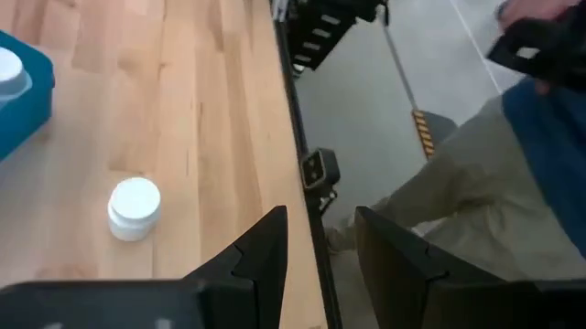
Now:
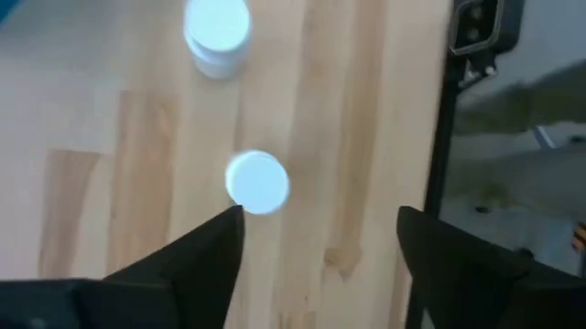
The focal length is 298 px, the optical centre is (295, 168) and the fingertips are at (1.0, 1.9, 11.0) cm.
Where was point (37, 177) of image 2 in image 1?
out of view
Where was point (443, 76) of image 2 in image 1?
[306, 203]
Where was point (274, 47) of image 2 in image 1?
[179, 207]
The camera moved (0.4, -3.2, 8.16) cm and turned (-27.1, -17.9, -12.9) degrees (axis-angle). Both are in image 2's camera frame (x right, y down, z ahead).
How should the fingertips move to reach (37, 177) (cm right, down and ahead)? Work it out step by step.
Same point in image 1: out of view, so can't triangulate
Depth ≈ 22.0 cm
Right of the camera ≈ -19.4 cm
Down from the camera ≈ 0.7 cm
From the fingertips = (right, down, depth) - fingertips = (-19.4, 0.7, 22.0) - (1.0, 1.9, 11.0) = (-20.4, -1.2, 11.0) cm
Between the fingers? no
